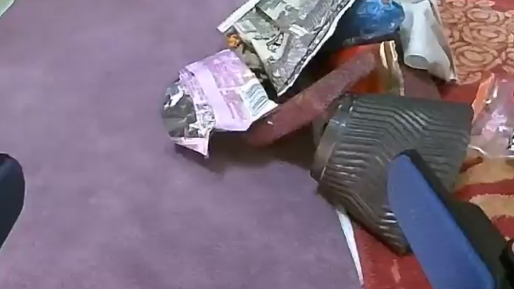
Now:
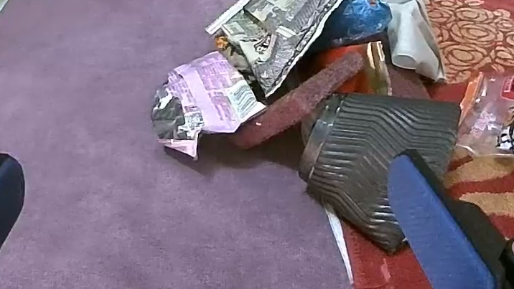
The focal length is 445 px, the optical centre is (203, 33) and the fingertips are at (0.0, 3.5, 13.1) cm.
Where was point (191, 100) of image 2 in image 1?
[202, 98]
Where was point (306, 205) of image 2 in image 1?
[318, 205]
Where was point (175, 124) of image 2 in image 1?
[186, 122]
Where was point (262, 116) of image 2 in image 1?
[274, 115]
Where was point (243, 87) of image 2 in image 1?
[254, 86]
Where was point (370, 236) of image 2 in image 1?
[381, 237]
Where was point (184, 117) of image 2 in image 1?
[195, 114]
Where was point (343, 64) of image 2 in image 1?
[356, 64]
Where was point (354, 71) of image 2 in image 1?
[367, 71]
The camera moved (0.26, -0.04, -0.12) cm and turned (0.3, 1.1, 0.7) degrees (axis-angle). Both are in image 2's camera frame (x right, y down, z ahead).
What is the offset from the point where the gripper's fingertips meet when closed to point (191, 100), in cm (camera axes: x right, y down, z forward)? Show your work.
Match in image 1: (202, 98)
Lens distortion: small
Without the rotation = (202, 98) rotated by (-0.3, -1.1, -0.7) degrees = (194, 100)
Parallax in x = 194 - 191 = 3 px, too small to triangulate
Depth ~ 26.9 cm
Right of the camera = (x - centre x) * depth / focal length = (191 - 203) * 26.9 / 445 = -0.7 cm
Down from the camera = (y - centre y) * depth / focal length = (100 - 33) * 26.9 / 445 = 4.1 cm
Offset = (right, down, depth) - fingertips = (-0.7, 4.1, 26.9) - (0.0, 3.5, 13.1) = (-0.7, 0.6, 13.8) cm
Between the fingers? no
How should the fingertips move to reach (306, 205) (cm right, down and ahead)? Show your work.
Match in image 1: (318, 205)
Lens distortion: too large to triangulate
Depth ~ 23.1 cm
Right of the camera ~ 5.8 cm
Down from the camera ~ 9.6 cm
Offset = (right, down, depth) - fingertips = (5.8, 9.6, 23.1) - (0.0, 3.5, 13.1) = (5.8, 6.1, 10.0) cm
Between the fingers? no
